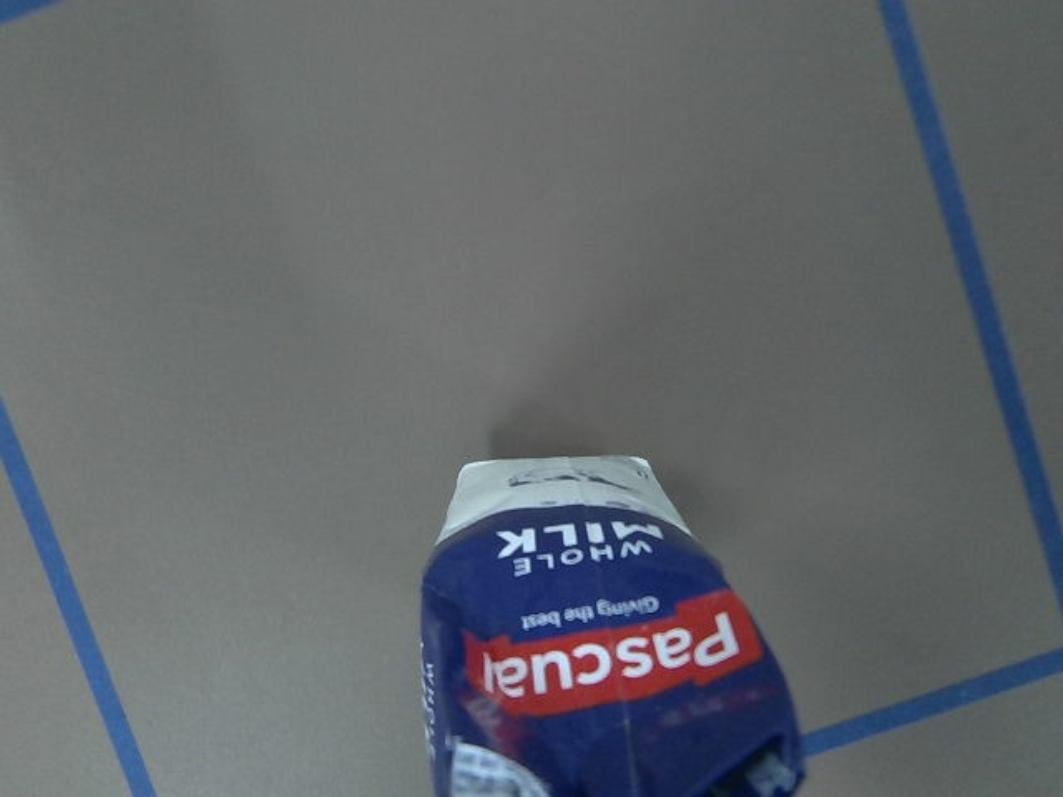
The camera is thirty-two centimetres above the work surface.
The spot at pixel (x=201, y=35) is zero centimetres above the work surface.
